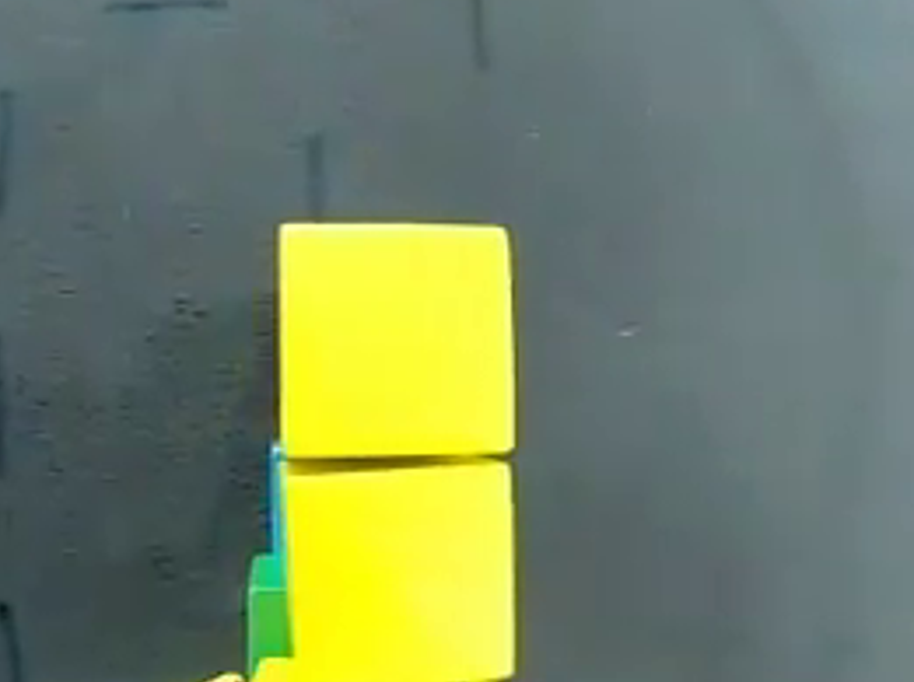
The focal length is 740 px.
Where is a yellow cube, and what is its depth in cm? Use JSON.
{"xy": [397, 365], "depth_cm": 9.4}
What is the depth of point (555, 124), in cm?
18.9
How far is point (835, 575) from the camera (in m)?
0.199
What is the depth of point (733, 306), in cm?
19.5
